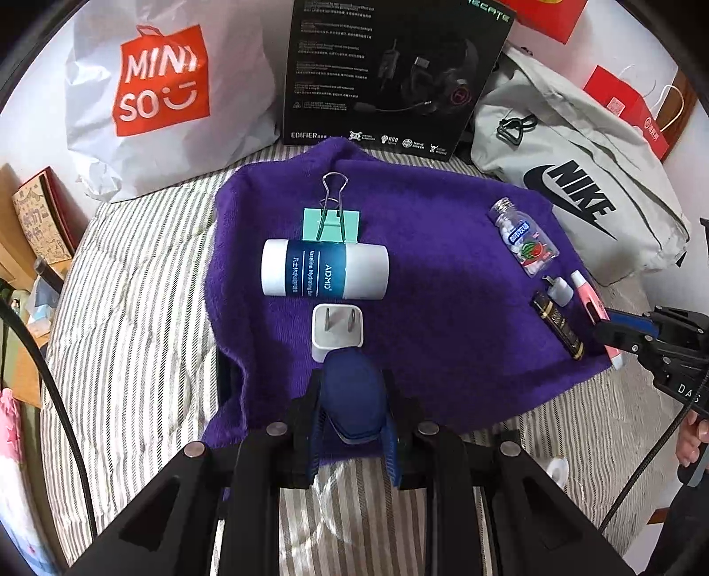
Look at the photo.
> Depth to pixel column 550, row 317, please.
Around 7.8 inches
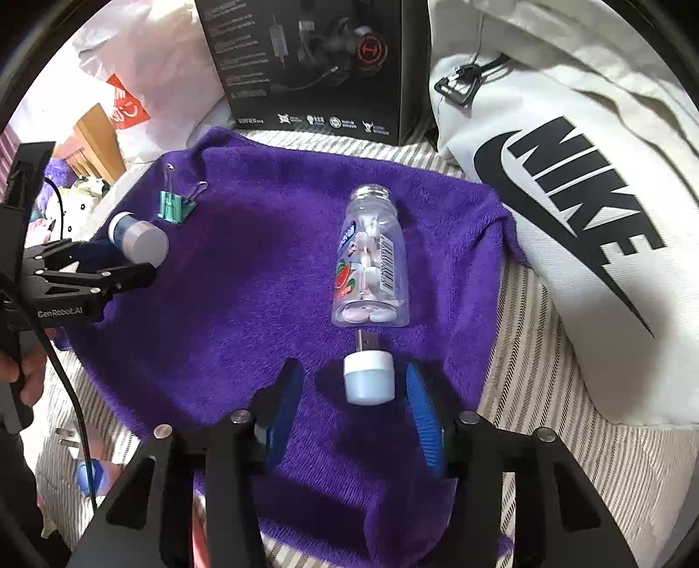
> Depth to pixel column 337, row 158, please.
Around 6.5 inches
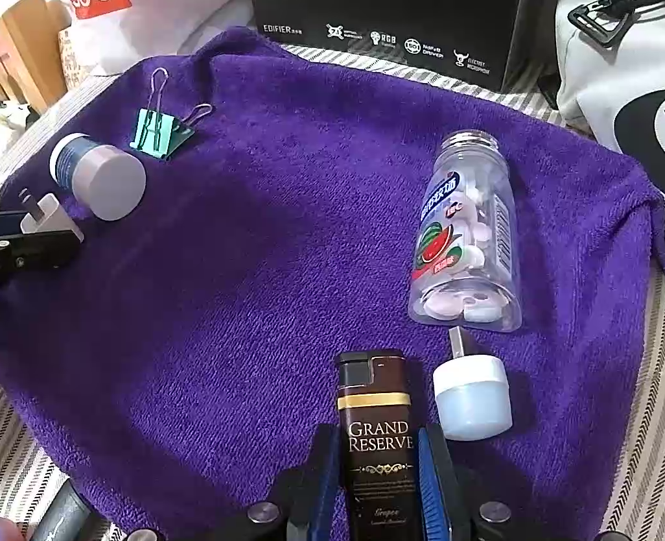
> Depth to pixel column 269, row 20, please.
Around 11.3 inches
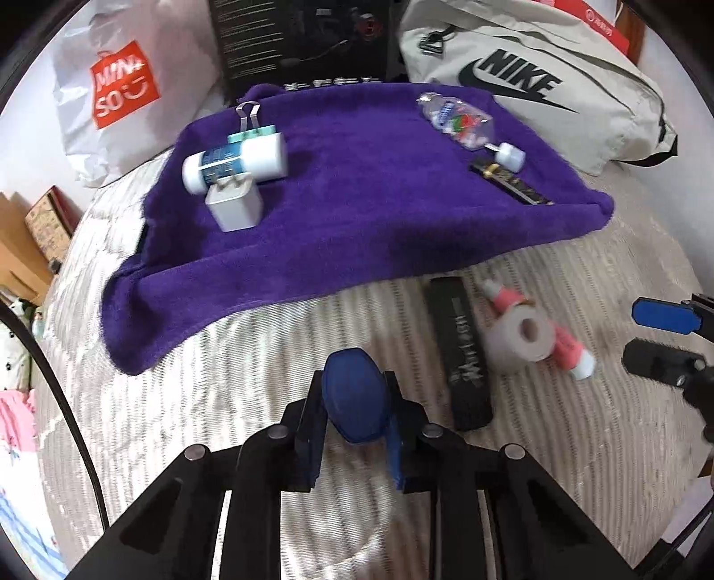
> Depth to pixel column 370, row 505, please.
Around 4.0 inches
